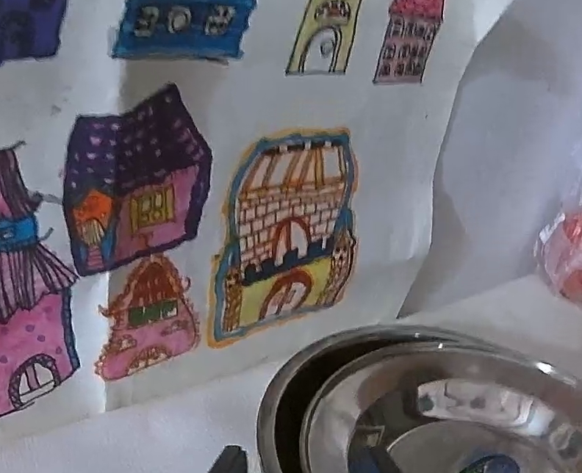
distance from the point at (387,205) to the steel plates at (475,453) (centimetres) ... 13.9
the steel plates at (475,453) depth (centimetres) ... 21.4
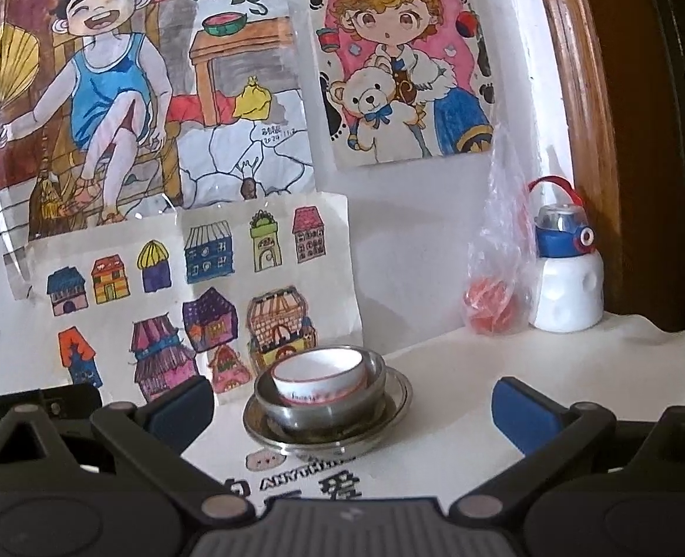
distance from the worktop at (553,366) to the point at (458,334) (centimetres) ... 16.1
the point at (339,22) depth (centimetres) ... 47.0
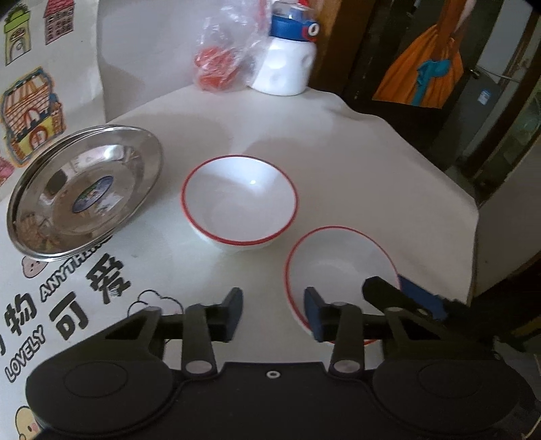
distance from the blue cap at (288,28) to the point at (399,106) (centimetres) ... 68.2
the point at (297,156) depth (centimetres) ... 28.6
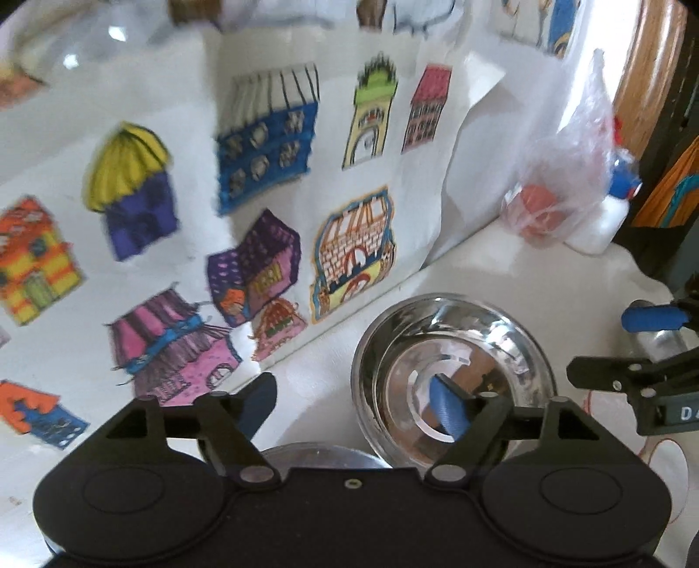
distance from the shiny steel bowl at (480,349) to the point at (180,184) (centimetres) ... 24.6
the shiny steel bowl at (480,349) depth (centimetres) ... 25.9
